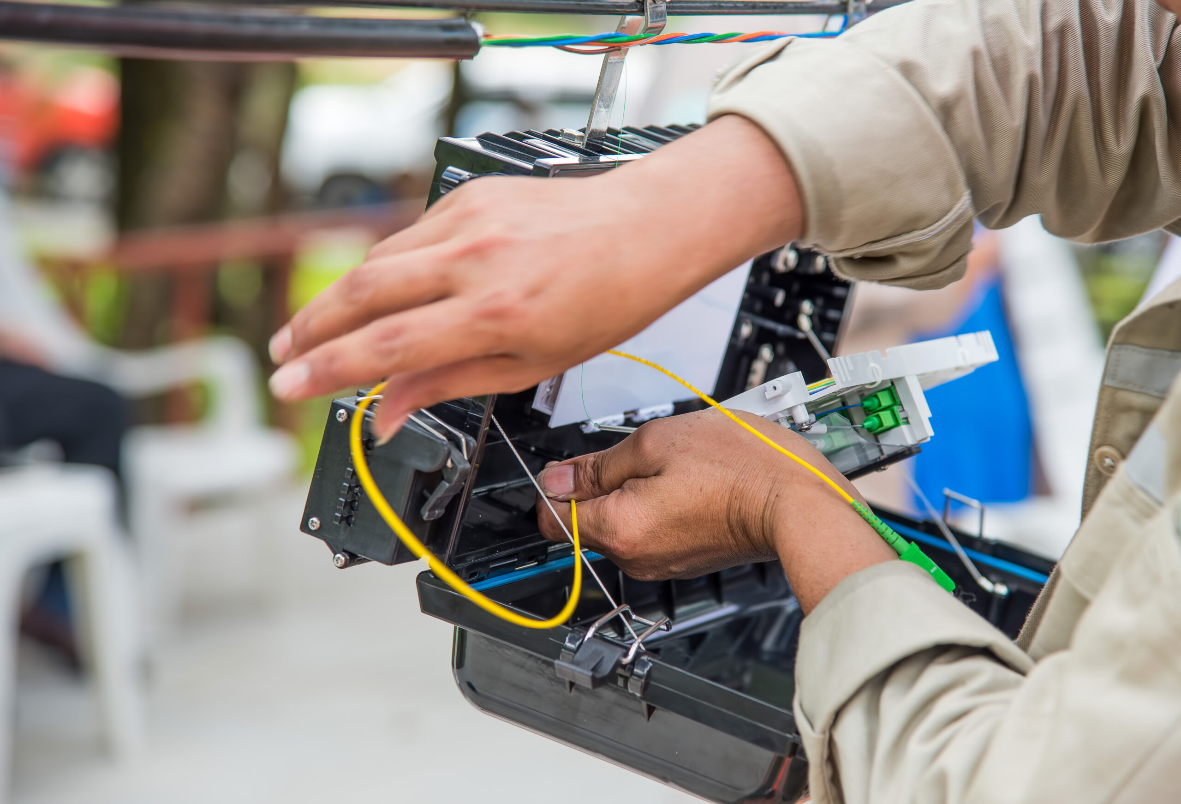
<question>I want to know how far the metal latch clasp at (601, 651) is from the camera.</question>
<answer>63.3 centimeters</answer>
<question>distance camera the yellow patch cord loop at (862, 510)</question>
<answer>66.0 centimeters</answer>
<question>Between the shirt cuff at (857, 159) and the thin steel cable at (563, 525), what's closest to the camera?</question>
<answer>the shirt cuff</answer>
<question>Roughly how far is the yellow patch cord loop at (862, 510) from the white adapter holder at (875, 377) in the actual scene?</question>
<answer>7.8 centimeters</answer>
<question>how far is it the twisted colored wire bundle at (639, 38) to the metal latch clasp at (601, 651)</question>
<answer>27.5 centimeters</answer>
